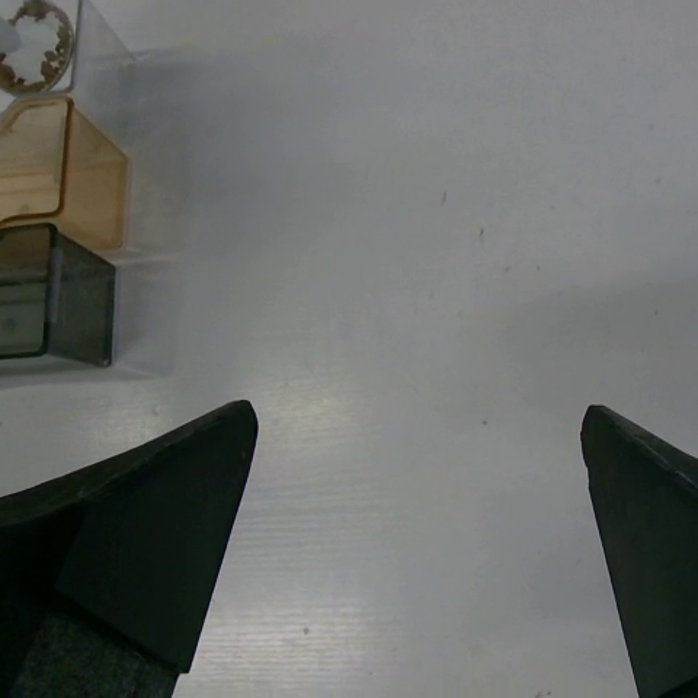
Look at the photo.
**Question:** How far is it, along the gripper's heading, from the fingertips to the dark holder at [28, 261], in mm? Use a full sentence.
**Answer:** The gripper's remaining advance to be level with the dark holder at [28, 261] is 185 mm.

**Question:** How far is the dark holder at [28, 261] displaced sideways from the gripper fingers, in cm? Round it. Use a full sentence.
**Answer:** Seen from the wrist camera, the dark holder at [28, 261] is offset from the fingertips by 25 cm to the left.

